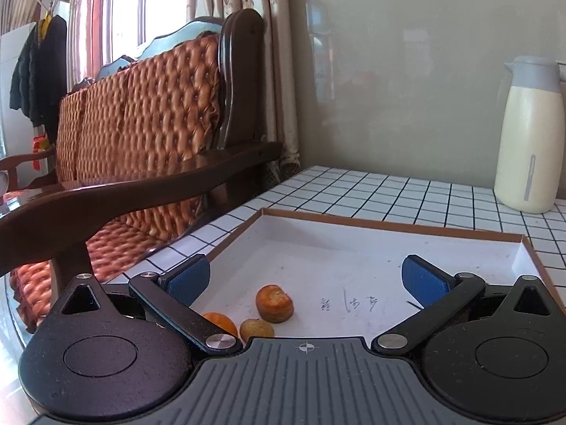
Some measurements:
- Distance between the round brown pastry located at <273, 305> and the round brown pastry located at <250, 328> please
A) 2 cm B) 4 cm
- B
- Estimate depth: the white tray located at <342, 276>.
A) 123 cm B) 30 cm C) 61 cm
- B
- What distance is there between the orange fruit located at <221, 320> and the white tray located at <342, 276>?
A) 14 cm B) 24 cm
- A
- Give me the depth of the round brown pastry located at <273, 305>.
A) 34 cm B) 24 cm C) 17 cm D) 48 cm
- B
